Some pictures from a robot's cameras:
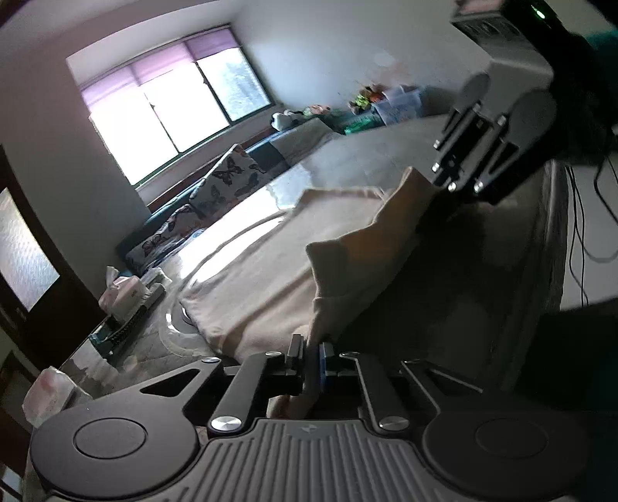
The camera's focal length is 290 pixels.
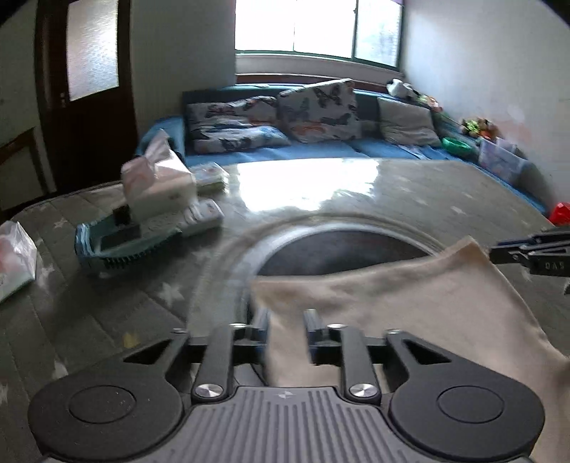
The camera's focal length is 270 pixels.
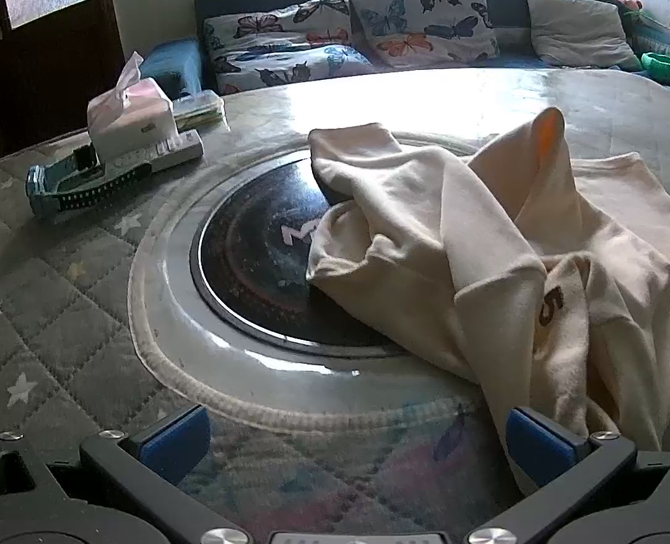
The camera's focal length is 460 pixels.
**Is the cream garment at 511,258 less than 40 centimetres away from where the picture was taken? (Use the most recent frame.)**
yes

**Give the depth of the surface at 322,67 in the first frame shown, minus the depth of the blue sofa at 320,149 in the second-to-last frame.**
79 centimetres

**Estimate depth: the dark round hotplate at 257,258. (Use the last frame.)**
30 centimetres

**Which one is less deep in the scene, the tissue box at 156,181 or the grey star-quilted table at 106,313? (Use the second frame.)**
the grey star-quilted table

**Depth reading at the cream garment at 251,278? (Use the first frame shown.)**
36 centimetres

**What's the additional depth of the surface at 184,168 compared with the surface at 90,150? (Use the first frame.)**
101 centimetres

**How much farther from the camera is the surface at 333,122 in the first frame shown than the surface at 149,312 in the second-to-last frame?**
239 centimetres

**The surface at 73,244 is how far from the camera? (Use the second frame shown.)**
27 centimetres

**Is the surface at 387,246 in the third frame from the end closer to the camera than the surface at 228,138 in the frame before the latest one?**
yes

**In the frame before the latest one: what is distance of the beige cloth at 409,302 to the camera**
23 centimetres

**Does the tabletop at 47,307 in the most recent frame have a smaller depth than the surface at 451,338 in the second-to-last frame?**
no

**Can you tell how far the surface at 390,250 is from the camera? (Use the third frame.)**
24 centimetres

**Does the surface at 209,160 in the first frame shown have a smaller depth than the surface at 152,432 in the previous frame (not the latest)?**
no

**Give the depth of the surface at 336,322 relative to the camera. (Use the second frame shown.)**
21 centimetres

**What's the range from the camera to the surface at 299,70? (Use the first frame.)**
256 centimetres

